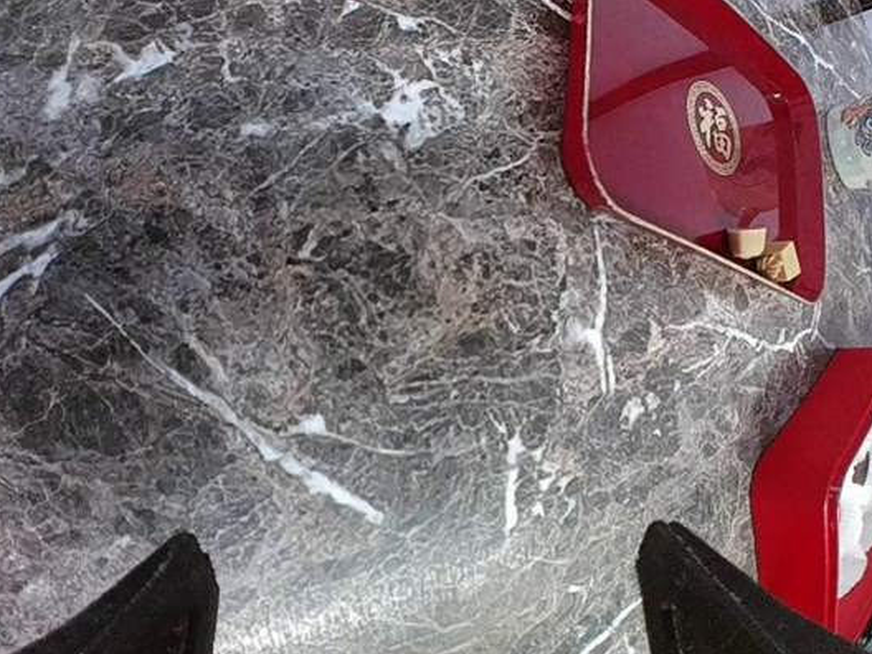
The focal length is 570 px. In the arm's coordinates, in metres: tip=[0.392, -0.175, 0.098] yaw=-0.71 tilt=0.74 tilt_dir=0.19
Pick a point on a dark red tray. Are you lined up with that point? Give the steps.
Dark red tray: at (692, 134)
Spot straight below the gripper: (296, 474)
Gap right in the image ≈ 0.206 m
Gap up in the image ≈ 0.144 m
Image right, in the arm's axes = (cos(yaw), sin(yaw)) = (cos(-0.71), sin(-0.71)) = (0.758, -0.652)
Image up, in the arm's axes = (-sin(yaw), cos(yaw)) = (0.652, 0.758)
Move = gap right × image right + gap up × image up = 0.206 × (0.758, -0.652) + 0.144 × (0.652, 0.758) = (0.250, -0.025) m
Target = tip + move = (0.392, -0.175) + (0.250, -0.025) = (0.642, -0.200) m
Distance to move = √(0.250² + (-0.025)²) = 0.251 m
Lined up (within 0.02 m)? 0.251 ≥ 0.02, so no
